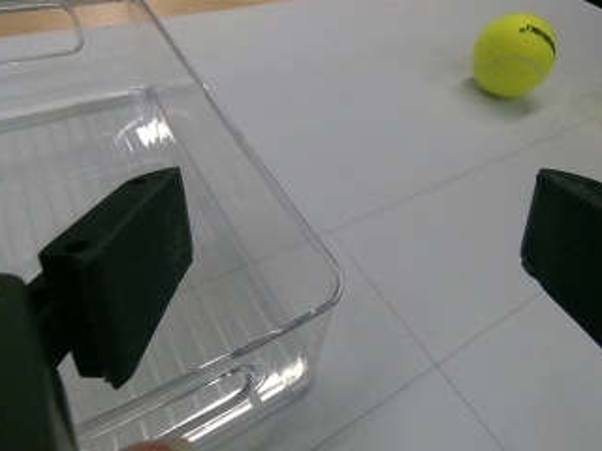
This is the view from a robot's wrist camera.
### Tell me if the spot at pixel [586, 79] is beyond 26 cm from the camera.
Yep.

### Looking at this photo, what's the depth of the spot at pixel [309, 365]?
I'd say 17.0 cm.

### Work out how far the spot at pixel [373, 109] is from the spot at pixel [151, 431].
About 26.1 cm apart.

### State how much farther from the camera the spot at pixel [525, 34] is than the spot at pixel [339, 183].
I'd say 4.7 cm.

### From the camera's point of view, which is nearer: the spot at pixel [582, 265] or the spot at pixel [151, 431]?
The nearer one is the spot at pixel [582, 265].

